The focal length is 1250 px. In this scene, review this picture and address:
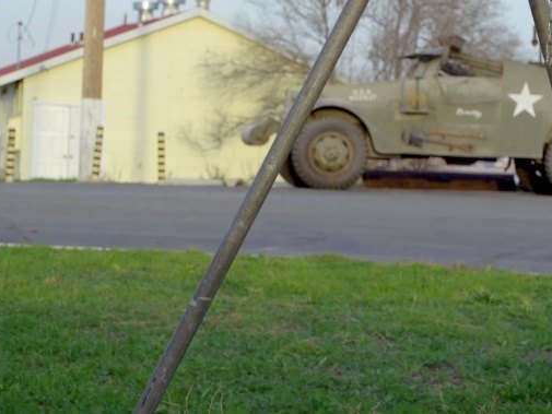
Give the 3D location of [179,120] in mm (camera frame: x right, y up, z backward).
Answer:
(-2775, 2493, -36222)

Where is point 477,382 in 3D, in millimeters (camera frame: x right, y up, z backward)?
(816, -715, -5060)

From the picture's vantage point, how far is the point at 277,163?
3.47m

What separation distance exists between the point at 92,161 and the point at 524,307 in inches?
749

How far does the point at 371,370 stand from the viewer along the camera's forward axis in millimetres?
5178

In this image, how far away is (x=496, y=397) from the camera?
4.76 meters

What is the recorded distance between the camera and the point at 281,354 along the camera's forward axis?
542 cm

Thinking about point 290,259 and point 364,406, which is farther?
point 290,259

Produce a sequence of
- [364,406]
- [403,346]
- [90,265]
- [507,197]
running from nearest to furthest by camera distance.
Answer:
1. [364,406]
2. [403,346]
3. [90,265]
4. [507,197]

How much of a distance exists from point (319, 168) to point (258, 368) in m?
12.1

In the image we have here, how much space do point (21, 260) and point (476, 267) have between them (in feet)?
10.1

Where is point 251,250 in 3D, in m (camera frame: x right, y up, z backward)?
(-0.19, -0.34, -9.80)

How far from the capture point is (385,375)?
5.09 metres

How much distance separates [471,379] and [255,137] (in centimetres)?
1358

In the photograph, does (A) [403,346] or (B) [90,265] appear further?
(B) [90,265]

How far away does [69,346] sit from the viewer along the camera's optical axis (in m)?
5.42

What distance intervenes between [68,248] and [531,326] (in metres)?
3.83

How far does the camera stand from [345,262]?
8474mm

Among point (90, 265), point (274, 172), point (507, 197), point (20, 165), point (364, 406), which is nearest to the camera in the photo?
point (274, 172)

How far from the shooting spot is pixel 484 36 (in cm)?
3964

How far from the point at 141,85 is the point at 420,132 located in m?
19.1

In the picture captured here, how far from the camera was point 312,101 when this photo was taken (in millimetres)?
3495
